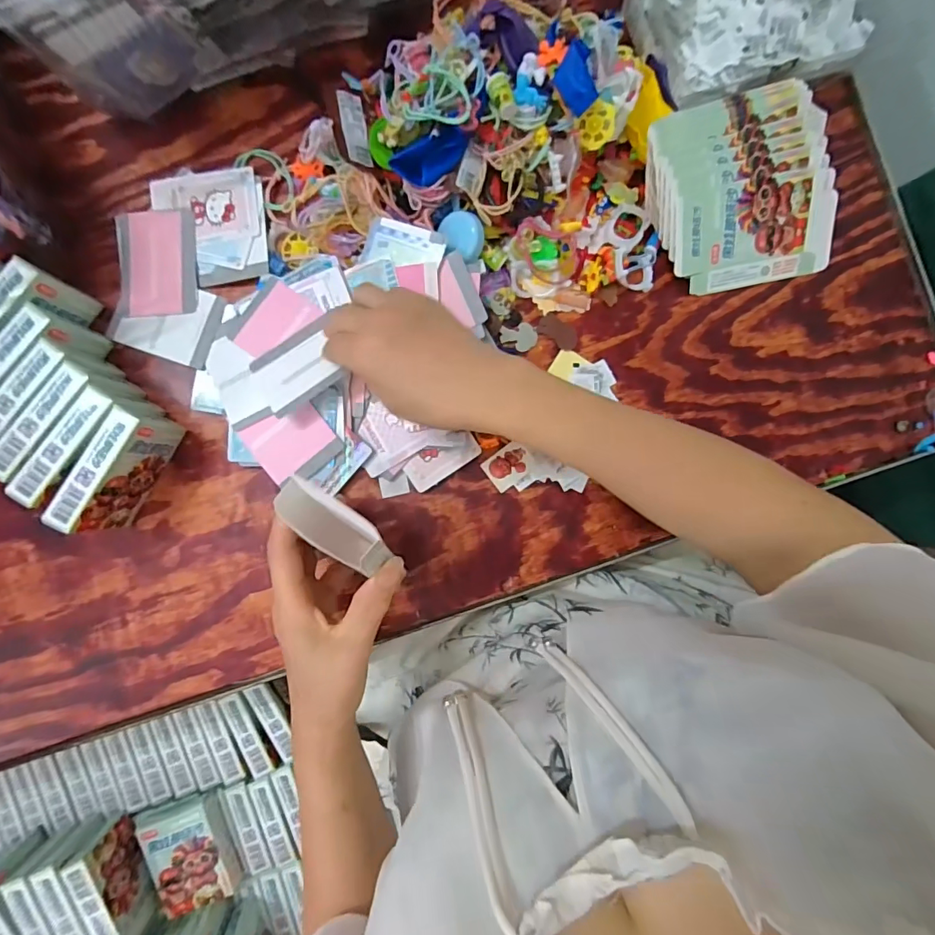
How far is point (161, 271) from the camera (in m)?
0.394
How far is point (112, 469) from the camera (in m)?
0.345
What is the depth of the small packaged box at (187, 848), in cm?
45.7
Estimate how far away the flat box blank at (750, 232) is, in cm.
40.3
